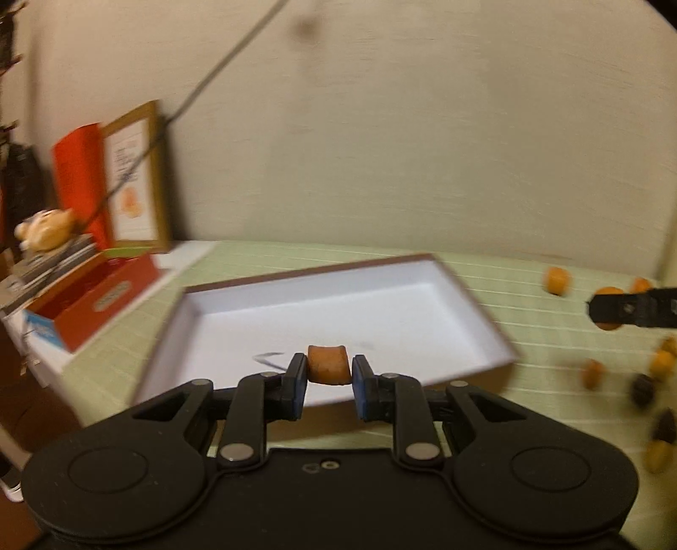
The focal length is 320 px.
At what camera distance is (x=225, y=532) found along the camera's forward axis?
3.8cm

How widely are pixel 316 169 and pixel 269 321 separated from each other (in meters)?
0.291

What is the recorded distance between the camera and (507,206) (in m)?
0.434

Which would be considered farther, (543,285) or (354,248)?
(354,248)

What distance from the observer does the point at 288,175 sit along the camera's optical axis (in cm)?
54.3

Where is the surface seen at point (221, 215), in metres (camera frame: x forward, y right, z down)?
(0.638, -0.237, -0.155)

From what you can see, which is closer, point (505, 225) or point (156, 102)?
point (505, 225)

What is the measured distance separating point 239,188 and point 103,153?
0.461 m

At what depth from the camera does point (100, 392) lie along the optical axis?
27.2 cm

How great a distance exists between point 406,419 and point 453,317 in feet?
0.959

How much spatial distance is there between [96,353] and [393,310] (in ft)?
1.304

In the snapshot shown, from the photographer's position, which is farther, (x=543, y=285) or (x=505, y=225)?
(x=505, y=225)

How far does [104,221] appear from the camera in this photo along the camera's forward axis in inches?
26.94

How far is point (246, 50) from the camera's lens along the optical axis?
0.440 metres

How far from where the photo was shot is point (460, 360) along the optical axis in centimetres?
28.1

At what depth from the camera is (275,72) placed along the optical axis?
1.479ft

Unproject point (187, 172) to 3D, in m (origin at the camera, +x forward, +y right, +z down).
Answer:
(0.614, -0.319, -0.254)

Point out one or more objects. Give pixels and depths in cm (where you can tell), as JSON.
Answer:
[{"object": "red box", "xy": [97, 291], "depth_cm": 38.6}, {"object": "small figurine", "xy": [44, 230]}]
